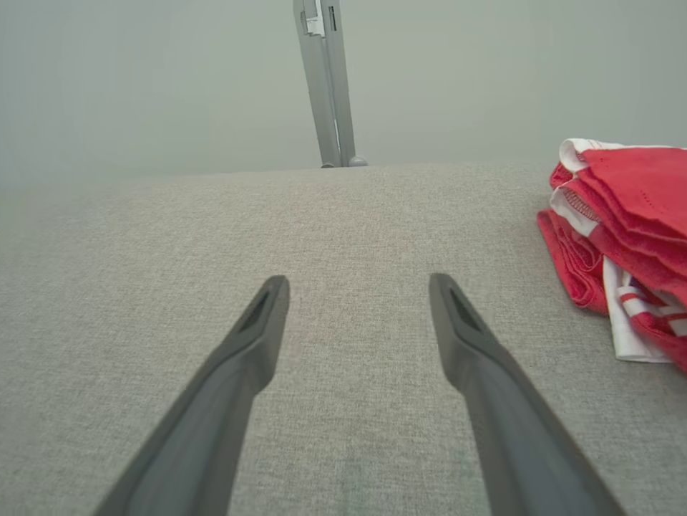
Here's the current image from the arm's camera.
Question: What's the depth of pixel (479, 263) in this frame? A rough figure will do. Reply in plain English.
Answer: The z-distance from the camera to pixel (479, 263) is 9 inches.

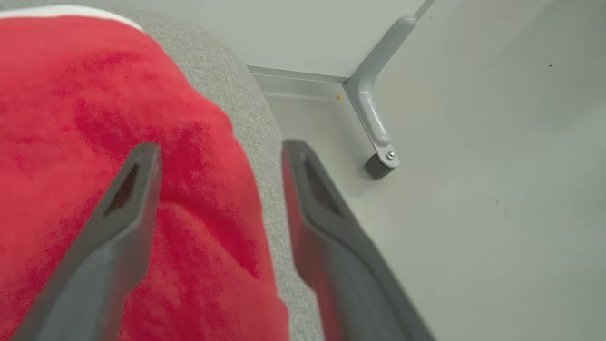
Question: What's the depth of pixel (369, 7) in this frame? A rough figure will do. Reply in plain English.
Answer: The z-distance from the camera to pixel (369, 7) is 27 inches.

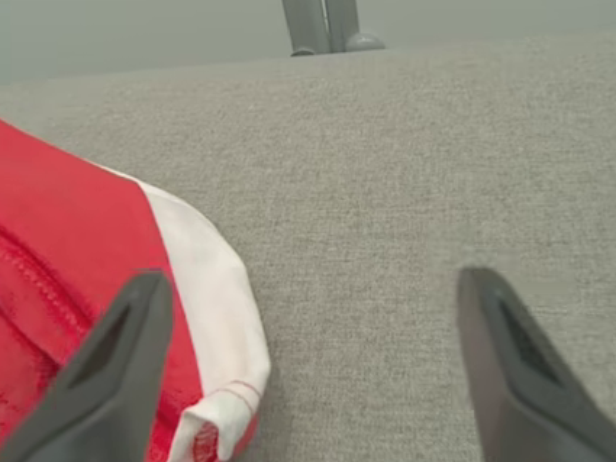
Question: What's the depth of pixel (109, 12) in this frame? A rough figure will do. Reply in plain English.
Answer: The z-distance from the camera to pixel (109, 12) is 27 inches.

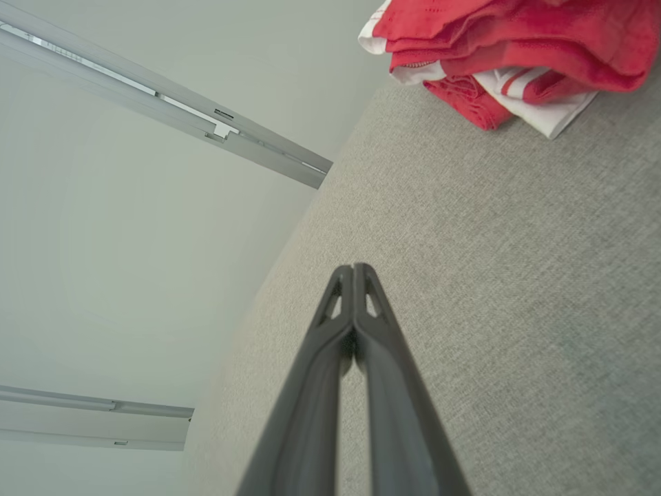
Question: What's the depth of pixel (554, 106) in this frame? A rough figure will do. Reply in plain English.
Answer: The z-distance from the camera to pixel (554, 106) is 6 inches.

